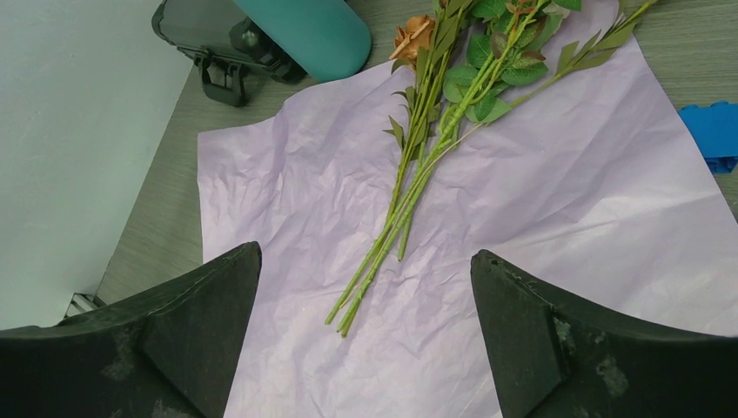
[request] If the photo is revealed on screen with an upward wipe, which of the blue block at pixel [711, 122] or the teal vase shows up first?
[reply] the blue block
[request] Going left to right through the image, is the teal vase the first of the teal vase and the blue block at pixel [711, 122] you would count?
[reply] yes
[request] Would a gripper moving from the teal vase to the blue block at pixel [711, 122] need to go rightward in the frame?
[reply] yes
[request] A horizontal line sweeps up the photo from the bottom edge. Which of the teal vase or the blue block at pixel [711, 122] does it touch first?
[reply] the blue block
